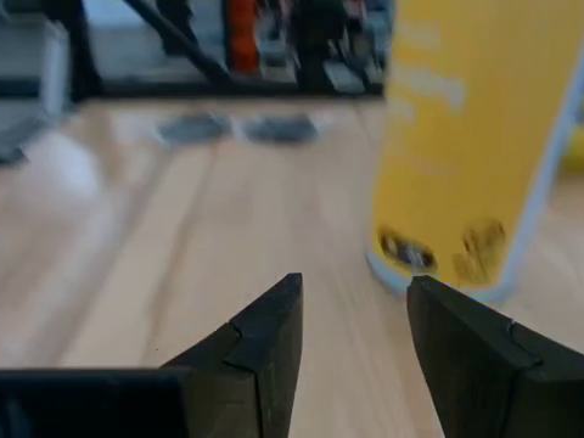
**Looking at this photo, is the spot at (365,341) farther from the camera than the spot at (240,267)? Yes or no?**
no

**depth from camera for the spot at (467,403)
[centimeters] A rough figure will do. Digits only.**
7

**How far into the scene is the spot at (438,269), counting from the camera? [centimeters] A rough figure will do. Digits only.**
24

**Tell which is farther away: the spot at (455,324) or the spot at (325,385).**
spot at (325,385)

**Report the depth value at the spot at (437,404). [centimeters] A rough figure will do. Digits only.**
9

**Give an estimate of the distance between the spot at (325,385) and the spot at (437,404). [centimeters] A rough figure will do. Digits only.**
14

